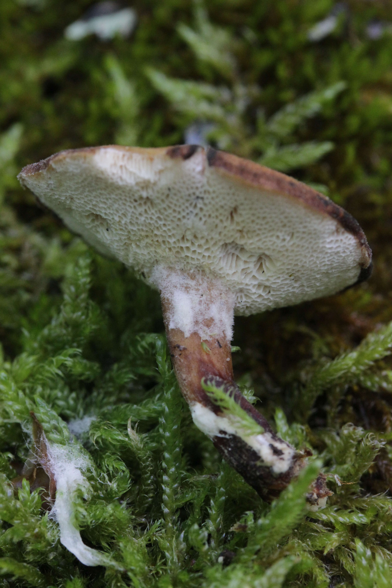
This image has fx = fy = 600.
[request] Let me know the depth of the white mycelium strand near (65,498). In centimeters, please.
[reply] 6.7 centimeters
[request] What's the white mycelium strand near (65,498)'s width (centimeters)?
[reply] 0.4 centimeters
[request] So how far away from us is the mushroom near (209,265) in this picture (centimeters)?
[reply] 7.0 centimeters
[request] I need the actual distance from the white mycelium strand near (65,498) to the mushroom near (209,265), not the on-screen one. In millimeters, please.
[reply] 31 millimeters
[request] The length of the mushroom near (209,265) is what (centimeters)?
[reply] 4.4 centimeters
